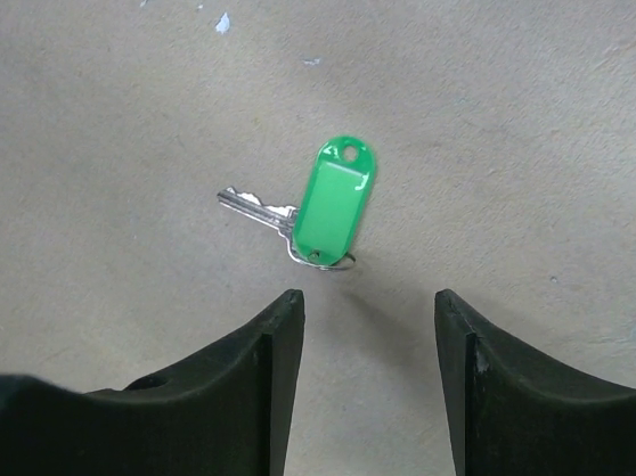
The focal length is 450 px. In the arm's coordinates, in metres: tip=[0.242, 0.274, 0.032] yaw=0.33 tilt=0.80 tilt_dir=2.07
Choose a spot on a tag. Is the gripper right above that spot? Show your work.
Tag: at (340, 180)
Spot straight below the gripper: (379, 287)
Error right in the picture ≈ -0.014 m
Error up in the picture ≈ 0.041 m
Picture right, in the arm's axes = (cos(yaw), sin(yaw)) = (cos(0.33), sin(0.33)) = (0.946, 0.324)
Picture up, in the arm's axes = (-sin(yaw), cos(yaw)) = (-0.324, 0.946)
Move = error right × picture right + error up × picture up = -0.014 × (0.946, 0.324) + 0.041 × (-0.324, 0.946) = (-0.027, 0.034) m
New position = tip + move = (0.242, 0.274) + (-0.027, 0.034) = (0.215, 0.308) m
Length of the move = √((-0.027)² + 0.034²) = 0.043 m
Lined up (within 0.02 m)? 0.043 ≥ 0.02, so no
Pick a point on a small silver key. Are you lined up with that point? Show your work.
Small silver key: at (279, 218)
Spot straight below the gripper: (379, 287)
Error right in the picture ≈ -0.038 m
Error up in the picture ≈ 0.027 m
Picture right, in the arm's axes = (cos(yaw), sin(yaw)) = (cos(0.33), sin(0.33)) = (0.946, 0.324)
Picture up, in the arm's axes = (-sin(yaw), cos(yaw)) = (-0.324, 0.946)
Move = error right × picture right + error up × picture up = -0.038 × (0.946, 0.324) + 0.027 × (-0.324, 0.946) = (-0.045, 0.013) m
New position = tip + move = (0.242, 0.274) + (-0.045, 0.013) = (0.197, 0.287) m
Length of the move = √((-0.045)² + 0.013²) = 0.047 m
Lined up (within 0.02 m)? 0.047 ≥ 0.02, so no
